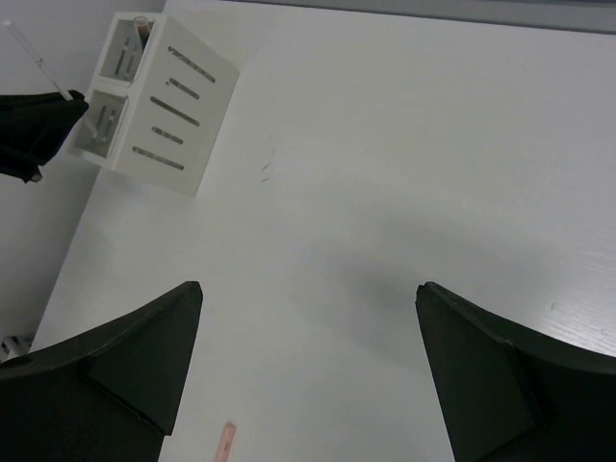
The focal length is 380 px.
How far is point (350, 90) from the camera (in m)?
0.44
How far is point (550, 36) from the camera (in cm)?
34.5
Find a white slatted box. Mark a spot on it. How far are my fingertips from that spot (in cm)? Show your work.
Where the fingertips would meet: pixel (307, 290), depth ≈ 14.9 cm
White slatted box: pixel (159, 100), depth ≈ 44.5 cm
Forward = object depth − fingertip depth = 44.5 − 14.9 = 29.6 cm
Right of the fingertips ≈ -18.2 cm
Down from the fingertips ≈ -18.2 cm
Distance = √(forward² + right² + down²) = √(29.6² + (-18.2)² + (-18.2)²) = 39.2 cm
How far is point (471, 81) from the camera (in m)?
0.37
